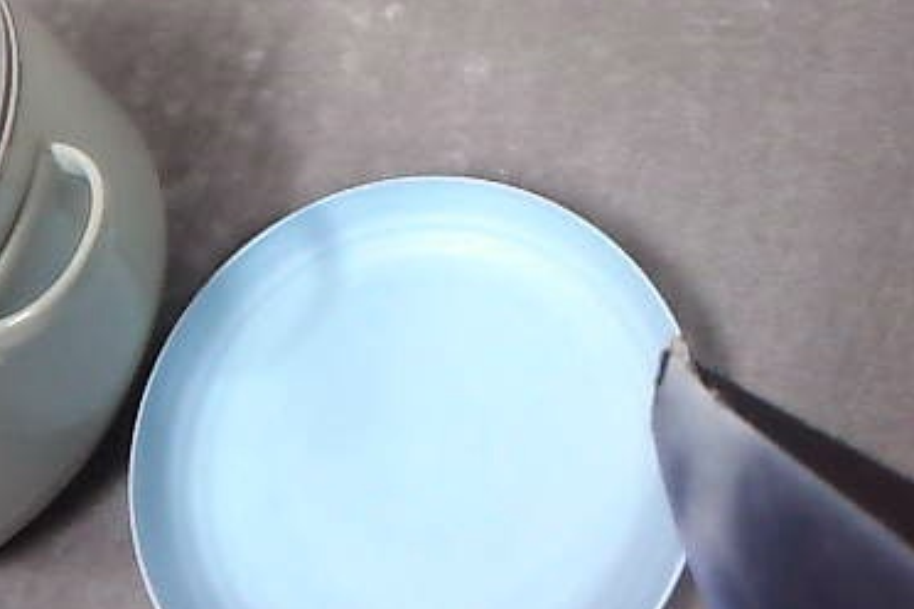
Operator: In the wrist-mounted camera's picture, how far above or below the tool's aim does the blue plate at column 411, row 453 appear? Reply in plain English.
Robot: Looking through the wrist camera, the vertical separation between the gripper's forward line and the blue plate at column 411, row 453 is 16.5 centimeters down.
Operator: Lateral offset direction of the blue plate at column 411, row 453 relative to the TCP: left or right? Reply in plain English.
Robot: With the gripper as reference, the blue plate at column 411, row 453 sits to the right.
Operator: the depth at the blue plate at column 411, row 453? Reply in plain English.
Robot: In this image, the depth of the blue plate at column 411, row 453 is roughly 39.4 centimeters.
